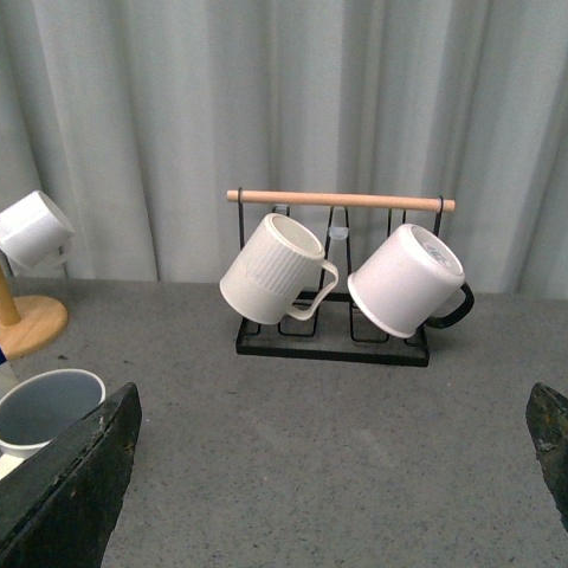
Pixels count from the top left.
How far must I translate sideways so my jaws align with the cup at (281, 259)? The left/right displacement of the cup at (281, 259) relative to the tool tip is 0.014 meters to the left.
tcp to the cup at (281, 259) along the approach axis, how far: The forward offset of the cup at (281, 259) from the gripper's fingertips along the tool axis is 0.348 meters.
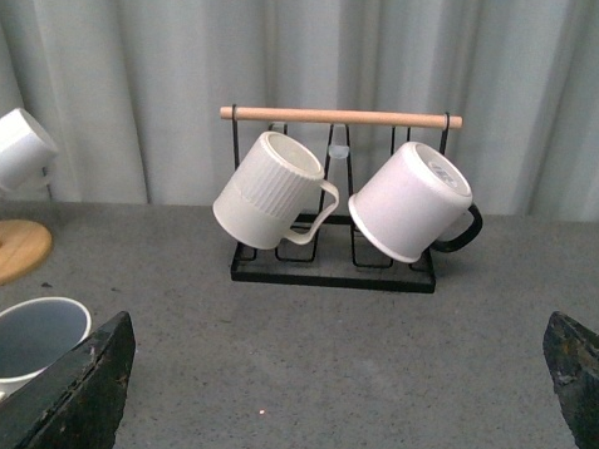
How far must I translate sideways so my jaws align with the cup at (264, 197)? The left/right displacement of the cup at (264, 197) relative to the tool tip is 0.032 meters to the left.
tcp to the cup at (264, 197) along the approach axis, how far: The forward offset of the cup at (264, 197) from the gripper's fingertips along the tool axis is 0.349 meters.
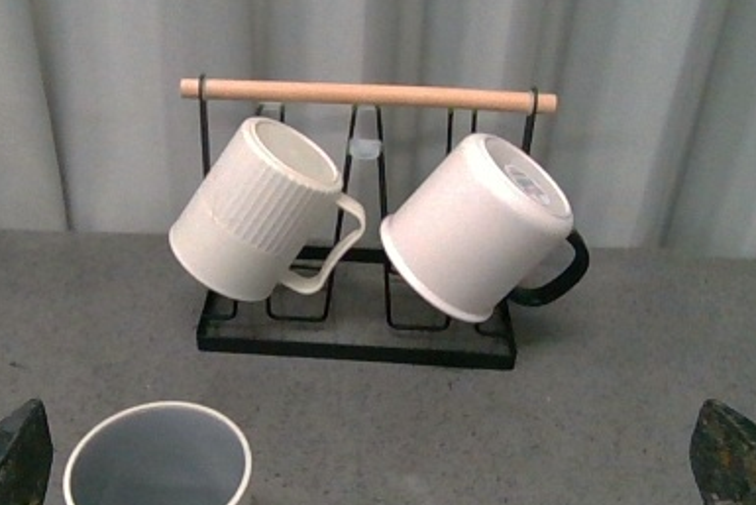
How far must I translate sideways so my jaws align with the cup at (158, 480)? The left/right displacement of the cup at (158, 480) relative to the tool tip is 0.077 meters to the left.
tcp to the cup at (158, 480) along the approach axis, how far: The forward offset of the cup at (158, 480) from the gripper's fingertips along the tool axis is 0.211 meters.
